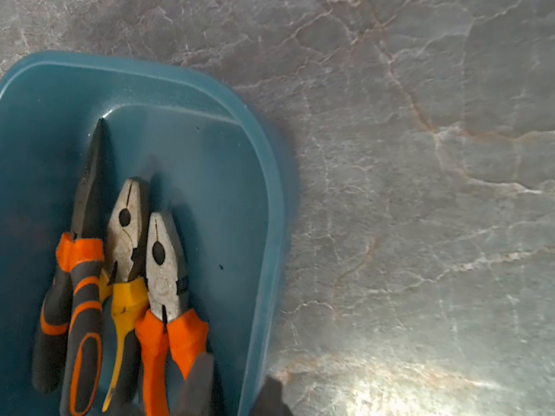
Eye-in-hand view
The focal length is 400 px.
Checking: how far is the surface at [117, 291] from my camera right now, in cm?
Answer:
roughly 22.4 cm
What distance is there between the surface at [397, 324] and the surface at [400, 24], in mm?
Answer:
roughly 124 mm
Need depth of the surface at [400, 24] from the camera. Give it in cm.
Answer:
roughly 18.2 cm
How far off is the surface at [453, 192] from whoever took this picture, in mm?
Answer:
roughly 186 mm
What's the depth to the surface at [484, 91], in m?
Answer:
roughly 0.177 m
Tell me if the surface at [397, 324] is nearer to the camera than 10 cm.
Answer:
no
